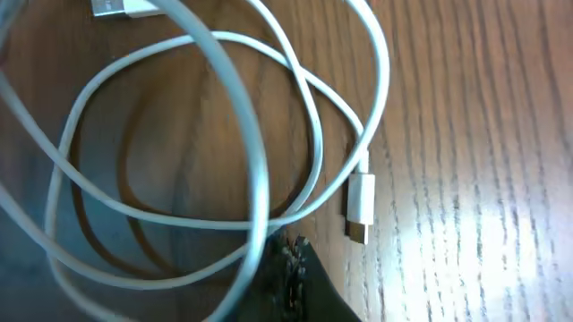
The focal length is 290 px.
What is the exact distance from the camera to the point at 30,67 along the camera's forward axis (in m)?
0.108

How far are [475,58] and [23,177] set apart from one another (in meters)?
0.173

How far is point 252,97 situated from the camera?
0.107 metres

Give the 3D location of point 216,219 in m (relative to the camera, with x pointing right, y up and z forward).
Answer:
(-0.024, -0.022, 0.105)

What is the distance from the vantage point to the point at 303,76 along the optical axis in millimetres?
104

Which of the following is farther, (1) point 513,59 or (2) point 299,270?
(1) point 513,59

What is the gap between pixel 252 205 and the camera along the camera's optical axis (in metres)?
0.103

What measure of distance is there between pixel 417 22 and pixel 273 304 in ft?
0.353

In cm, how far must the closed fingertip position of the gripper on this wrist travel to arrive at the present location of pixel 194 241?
3.4

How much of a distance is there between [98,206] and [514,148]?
15.4 cm

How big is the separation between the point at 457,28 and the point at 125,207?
0.451 feet

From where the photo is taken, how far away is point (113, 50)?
0.354 ft

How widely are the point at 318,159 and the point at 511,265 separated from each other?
0.080 m

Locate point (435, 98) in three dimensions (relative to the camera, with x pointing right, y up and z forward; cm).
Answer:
(5.6, 2.2, 10.6)

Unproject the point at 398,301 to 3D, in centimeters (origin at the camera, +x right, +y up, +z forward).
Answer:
(4.1, -5.1, 10.3)

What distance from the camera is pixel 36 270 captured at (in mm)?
105

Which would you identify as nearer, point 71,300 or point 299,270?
point 299,270

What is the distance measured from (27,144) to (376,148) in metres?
0.129

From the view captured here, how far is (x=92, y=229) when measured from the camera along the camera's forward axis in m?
0.105

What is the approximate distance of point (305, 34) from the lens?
10.8 cm

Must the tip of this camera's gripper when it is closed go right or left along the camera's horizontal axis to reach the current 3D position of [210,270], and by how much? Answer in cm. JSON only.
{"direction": "left", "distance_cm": 2.6}

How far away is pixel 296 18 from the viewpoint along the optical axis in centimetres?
10.8

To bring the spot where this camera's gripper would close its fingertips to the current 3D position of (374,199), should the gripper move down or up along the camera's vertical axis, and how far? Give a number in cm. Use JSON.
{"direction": "up", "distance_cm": 2.0}

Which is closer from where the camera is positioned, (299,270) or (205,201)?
(299,270)

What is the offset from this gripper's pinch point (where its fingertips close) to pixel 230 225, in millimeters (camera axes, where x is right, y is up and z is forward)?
(-19, 11, 8)
